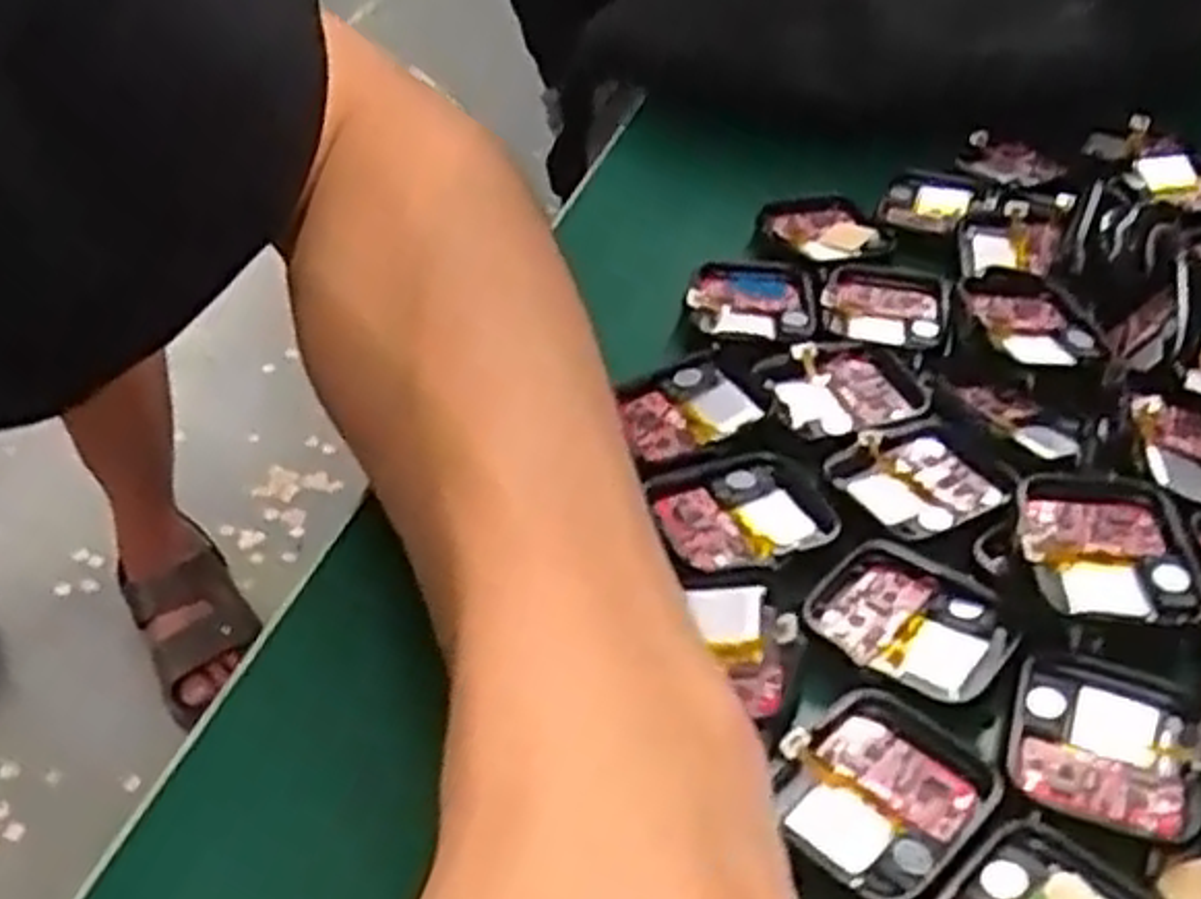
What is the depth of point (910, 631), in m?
0.27
